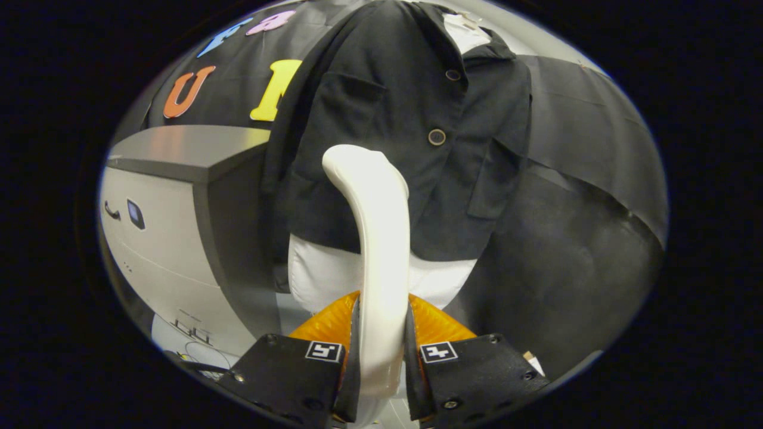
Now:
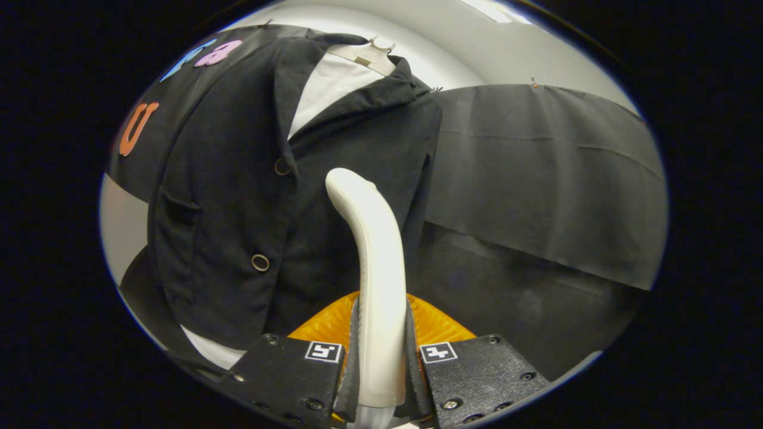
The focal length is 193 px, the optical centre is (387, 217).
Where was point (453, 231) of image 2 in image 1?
[539, 164]
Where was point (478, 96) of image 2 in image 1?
[542, 63]
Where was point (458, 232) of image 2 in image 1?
[543, 165]
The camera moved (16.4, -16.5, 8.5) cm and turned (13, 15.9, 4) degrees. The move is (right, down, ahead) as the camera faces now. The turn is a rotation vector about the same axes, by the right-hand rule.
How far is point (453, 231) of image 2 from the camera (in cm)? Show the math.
In image 1: (539, 164)
Lens distortion: too large to triangulate
Depth by eye: about 55.4 cm
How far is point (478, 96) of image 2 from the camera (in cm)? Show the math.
In image 1: (542, 63)
Lens distortion: too large to triangulate
Depth by eye: about 55.4 cm
